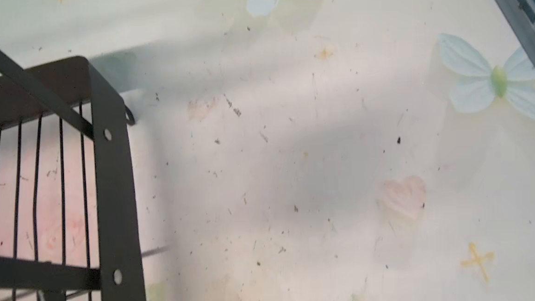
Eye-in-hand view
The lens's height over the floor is 25 cm.
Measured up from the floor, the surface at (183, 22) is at 0 cm.
